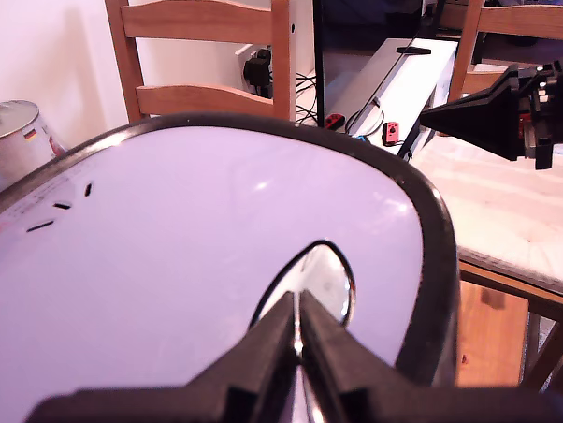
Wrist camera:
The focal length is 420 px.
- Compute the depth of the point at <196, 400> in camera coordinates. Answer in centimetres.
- It's 5.6 centimetres away.
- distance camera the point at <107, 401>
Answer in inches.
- The point at <107, 401> sits about 2.2 inches away.
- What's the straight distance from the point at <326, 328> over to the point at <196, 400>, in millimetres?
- The distance is about 52 millimetres.
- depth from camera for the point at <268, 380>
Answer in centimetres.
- I'd estimate 8.3 centimetres.
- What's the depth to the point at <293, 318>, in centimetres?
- About 11.3 centimetres.
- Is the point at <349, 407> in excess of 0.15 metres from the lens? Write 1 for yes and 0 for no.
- 0
